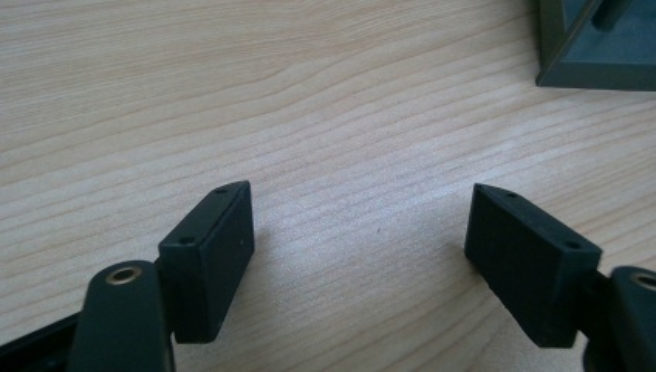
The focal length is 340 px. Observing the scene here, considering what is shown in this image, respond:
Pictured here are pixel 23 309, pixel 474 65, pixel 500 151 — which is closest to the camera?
pixel 23 309

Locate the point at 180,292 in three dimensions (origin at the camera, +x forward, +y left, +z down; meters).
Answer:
(0.065, 0.029, 0.020)

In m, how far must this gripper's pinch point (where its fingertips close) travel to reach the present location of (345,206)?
0.006

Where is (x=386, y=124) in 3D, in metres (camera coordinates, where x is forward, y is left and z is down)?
(0.135, -0.023, -0.025)

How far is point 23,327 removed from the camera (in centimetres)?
9.8

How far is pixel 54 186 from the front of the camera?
120 millimetres

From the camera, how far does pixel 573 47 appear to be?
135mm

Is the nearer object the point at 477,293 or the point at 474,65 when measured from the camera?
the point at 477,293

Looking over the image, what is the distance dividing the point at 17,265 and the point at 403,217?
0.126 metres

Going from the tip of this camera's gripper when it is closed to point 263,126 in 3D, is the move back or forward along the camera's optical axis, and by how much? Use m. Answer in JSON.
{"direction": "forward", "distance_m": 0.021}

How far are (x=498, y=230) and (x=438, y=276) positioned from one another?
1.36 inches

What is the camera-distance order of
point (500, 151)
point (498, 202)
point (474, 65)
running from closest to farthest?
point (498, 202) → point (500, 151) → point (474, 65)

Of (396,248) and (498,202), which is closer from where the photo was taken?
(498,202)

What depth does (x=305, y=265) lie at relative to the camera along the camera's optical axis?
10.8cm

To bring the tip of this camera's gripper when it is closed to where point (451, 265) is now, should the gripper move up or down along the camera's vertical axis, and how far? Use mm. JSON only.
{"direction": "down", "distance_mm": 18}

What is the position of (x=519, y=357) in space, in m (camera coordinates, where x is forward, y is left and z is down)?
(0.094, -0.054, 0.048)

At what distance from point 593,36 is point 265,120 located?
13.6 cm

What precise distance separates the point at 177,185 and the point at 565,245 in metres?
0.116

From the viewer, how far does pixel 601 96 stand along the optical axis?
14.2 centimetres

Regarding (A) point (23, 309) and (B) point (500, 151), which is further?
(B) point (500, 151)

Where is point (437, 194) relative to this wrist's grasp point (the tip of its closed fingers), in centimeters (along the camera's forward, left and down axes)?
(0.7, -2.9, -0.5)

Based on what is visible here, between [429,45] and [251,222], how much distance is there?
0.120 meters

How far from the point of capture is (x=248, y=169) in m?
0.125

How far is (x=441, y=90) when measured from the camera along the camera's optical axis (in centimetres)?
14.4

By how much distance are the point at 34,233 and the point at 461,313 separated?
5.55 inches

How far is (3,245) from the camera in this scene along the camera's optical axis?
110 mm

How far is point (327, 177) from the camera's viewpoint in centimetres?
12.3
